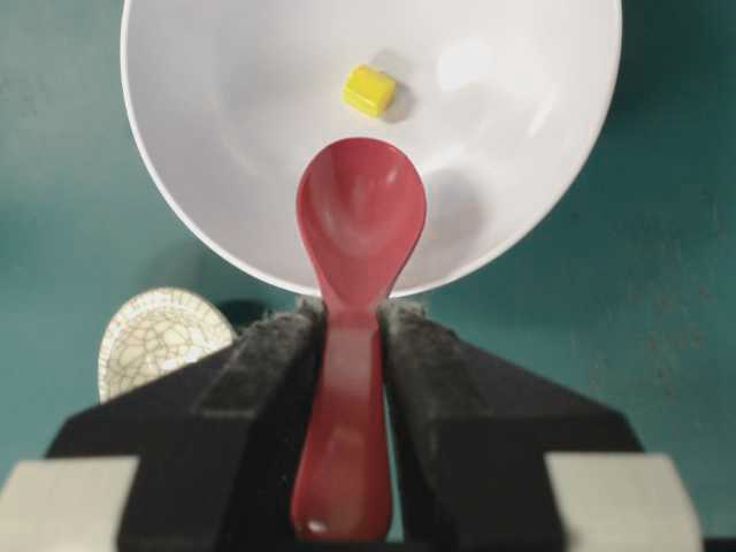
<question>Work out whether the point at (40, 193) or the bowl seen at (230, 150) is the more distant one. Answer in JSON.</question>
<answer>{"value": "point at (40, 193)"}</answer>
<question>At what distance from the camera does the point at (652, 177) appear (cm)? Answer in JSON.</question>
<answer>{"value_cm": 26.3}</answer>
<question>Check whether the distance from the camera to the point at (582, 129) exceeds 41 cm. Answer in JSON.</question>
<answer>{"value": false}</answer>
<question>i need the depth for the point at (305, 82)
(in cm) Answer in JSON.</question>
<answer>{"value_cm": 27.1}</answer>
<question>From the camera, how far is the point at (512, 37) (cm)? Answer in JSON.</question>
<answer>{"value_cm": 24.9}</answer>
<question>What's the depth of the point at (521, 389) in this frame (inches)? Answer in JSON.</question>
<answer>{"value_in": 3.7}</answer>
